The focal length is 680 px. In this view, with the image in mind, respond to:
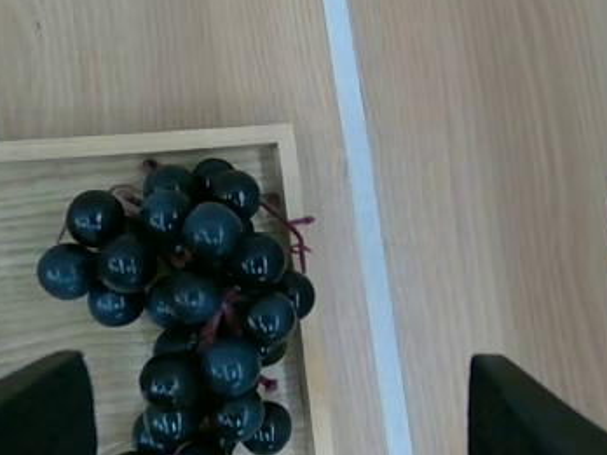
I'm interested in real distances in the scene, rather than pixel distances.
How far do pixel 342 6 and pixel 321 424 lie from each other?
19.5 cm

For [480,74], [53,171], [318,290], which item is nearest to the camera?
[53,171]

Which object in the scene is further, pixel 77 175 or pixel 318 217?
pixel 318 217

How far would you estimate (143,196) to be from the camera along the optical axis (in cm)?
27.2

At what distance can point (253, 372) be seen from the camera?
243 millimetres

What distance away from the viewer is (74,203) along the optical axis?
25.1 cm

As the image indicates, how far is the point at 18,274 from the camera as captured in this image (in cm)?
28.0

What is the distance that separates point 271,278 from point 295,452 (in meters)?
0.09

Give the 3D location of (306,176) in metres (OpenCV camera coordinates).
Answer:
(0.002, -0.024, 0.316)

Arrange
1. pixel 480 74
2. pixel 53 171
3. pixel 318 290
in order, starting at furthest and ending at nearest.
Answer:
pixel 480 74
pixel 318 290
pixel 53 171

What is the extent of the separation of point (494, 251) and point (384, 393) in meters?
0.09

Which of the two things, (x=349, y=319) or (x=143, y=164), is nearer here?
(x=143, y=164)

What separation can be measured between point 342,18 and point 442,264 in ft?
0.42

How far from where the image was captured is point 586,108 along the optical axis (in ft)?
1.15

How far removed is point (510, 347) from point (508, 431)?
0.834 ft

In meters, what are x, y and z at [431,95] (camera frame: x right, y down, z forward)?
(0.064, -0.066, 0.332)

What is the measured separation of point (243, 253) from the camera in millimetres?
247

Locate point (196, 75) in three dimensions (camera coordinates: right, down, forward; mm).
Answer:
(-48, -69, 307)

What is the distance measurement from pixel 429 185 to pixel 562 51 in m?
0.11

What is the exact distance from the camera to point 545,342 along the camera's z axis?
337mm

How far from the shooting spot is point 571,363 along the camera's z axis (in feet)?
1.11

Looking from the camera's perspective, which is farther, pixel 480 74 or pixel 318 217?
pixel 480 74

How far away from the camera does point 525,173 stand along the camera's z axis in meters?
0.34
